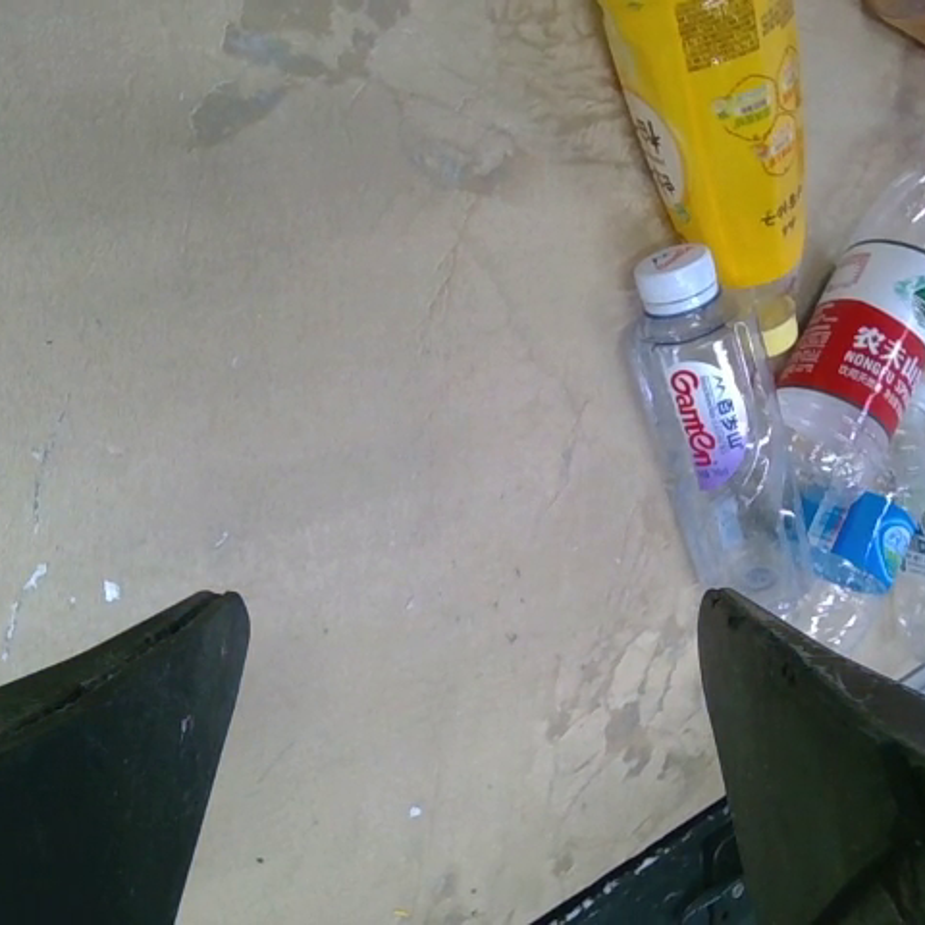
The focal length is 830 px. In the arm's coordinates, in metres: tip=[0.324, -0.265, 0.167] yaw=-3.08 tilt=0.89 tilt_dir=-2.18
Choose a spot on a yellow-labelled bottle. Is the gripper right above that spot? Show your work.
Yellow-labelled bottle: pixel (706, 52)
Where the gripper would land: (196, 475)
Gap right in the image: about 0.164 m
Gap up in the image: about 0.143 m
Image right, in the arm's axes = (cos(yaw), sin(yaw)) = (cos(-3.08), sin(-3.08)) = (-0.998, -0.062)
Image up, in the arm's axes = (-sin(yaw), cos(yaw)) = (0.062, -0.998)
Move = gap right * image right + gap up * image up = 0.164 * (-0.998, -0.062) + 0.143 * (0.062, -0.998) = (-0.155, -0.153) m
Goal = tip + move = (0.324, -0.265) + (-0.155, -0.153) = (0.169, -0.418) m
Distance to move = sqrt((-0.155)^2 + (-0.153)^2) = 0.218 m
Lined up (within 0.02 m)? 0.218 >= 0.02, so no
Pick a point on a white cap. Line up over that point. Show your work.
White cap: pixel (677, 284)
Where the gripper would land: (196, 475)
Gap right in the image: about 0.178 m
Gap up in the image: about 0.064 m
Image right, in the arm's axes = (cos(yaw), sin(yaw)) = (cos(-3.08), sin(-3.08)) = (-0.998, -0.062)
Image up, in the arm's axes = (-sin(yaw), cos(yaw)) = (0.062, -0.998)
Move = gap right * image right + gap up * image up = 0.178 * (-0.998, -0.062) + 0.064 * (0.062, -0.998) = (-0.174, -0.075) m
Goal = tip + move = (0.324, -0.265) + (-0.174, -0.075) = (0.150, -0.340) m
Distance to move = sqrt((-0.174)^2 + (-0.075)^2) = 0.189 m
Already lined up (within 0.02 m)? 0.189 >= 0.02, so no
